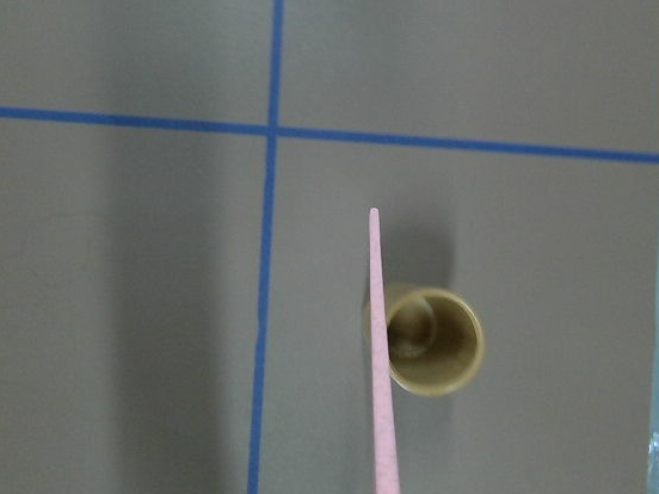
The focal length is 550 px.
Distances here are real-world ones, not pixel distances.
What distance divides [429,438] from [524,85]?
13.34 inches

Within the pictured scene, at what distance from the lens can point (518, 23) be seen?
1.680ft

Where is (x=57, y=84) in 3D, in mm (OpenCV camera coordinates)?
(-240, -144, 496)

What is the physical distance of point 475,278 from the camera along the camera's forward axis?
1.664 feet

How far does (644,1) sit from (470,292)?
325 mm

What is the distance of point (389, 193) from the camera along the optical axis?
0.505 m

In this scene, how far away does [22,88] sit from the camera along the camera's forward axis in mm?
495

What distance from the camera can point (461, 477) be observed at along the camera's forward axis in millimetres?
501

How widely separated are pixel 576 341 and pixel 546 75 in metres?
0.251

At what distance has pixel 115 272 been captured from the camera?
0.496 metres

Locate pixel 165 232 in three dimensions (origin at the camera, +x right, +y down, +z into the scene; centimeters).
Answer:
(-14.6, -1.3, 49.7)

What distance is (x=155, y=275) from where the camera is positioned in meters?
0.496

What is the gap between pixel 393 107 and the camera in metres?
0.505

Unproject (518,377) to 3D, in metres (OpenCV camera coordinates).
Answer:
(0.176, 0.121, 0.507)

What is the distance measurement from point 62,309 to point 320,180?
0.256m

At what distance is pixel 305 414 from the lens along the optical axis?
1.631 feet

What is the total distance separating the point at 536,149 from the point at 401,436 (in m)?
0.293

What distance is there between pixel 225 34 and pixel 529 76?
282 millimetres
